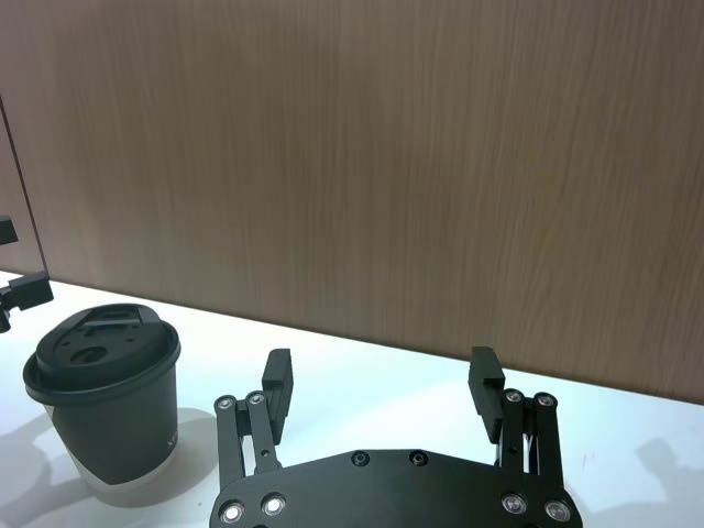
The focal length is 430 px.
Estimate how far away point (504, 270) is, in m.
0.391
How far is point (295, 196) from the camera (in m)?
0.432
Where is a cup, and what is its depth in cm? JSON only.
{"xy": [105, 408], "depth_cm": 24.7}
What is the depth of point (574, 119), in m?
0.328
